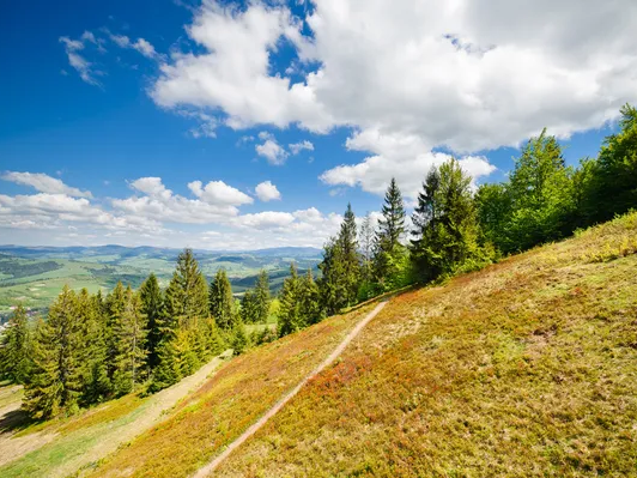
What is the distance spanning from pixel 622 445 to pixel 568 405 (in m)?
1.68

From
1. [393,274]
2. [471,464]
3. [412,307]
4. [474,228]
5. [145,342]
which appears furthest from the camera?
[145,342]

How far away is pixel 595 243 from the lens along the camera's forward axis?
18.2 m

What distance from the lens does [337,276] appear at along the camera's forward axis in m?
47.8

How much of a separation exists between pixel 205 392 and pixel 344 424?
857 inches

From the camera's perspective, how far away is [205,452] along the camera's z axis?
48.9 feet

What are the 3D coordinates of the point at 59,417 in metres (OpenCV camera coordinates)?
(-35.90, 24.86, 38.76)

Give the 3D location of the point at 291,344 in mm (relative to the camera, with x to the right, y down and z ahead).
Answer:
(-2925, 11814, 30726)

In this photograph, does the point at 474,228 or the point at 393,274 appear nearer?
the point at 474,228

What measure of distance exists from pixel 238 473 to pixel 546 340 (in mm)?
14158

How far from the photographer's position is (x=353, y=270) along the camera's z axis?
50390mm

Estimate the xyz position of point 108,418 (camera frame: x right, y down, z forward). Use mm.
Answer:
(-23960, 20620, 31847)

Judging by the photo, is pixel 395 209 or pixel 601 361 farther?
pixel 395 209

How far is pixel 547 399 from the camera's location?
892 centimetres

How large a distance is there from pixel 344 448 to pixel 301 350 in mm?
15046

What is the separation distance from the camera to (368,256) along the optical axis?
181 feet

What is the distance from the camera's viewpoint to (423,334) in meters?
16.8

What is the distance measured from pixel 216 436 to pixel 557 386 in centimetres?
1708

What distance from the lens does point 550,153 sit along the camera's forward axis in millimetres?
31729

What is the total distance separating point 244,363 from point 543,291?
99.1 feet

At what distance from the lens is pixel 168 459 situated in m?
15.7

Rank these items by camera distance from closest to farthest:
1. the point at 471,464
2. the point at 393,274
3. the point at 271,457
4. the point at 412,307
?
the point at 471,464
the point at 271,457
the point at 412,307
the point at 393,274

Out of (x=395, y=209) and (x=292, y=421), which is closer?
(x=292, y=421)
